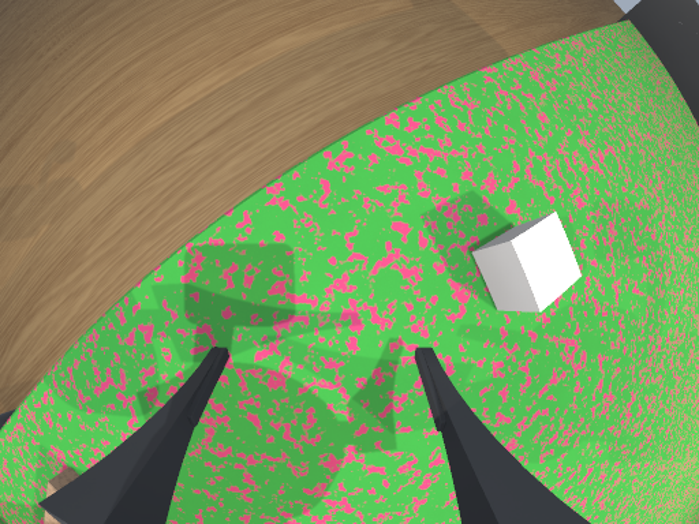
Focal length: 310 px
Would you say the spot at pixel (332,100) is behind the spot at pixel (224,313), depth-wise, from the camera's view?
yes
how far the cube at (529,265) from the spot at pixel (29,302)
Tell me briefly.
approx 1.347 meters
How far is the spot at pixel (520,362) to the spot at pixel (332,100)? Tell me briefly.
Roughly 0.949 meters in a straight line.
Which of the cube at (529,265) and the spot at pixel (520,362) is the camera farther from? Answer in a sentence.
I think the spot at pixel (520,362).
What's the camera's distance to the spot at pixel (75,322)? Answer in a sentence.
I'd say 0.694 meters.
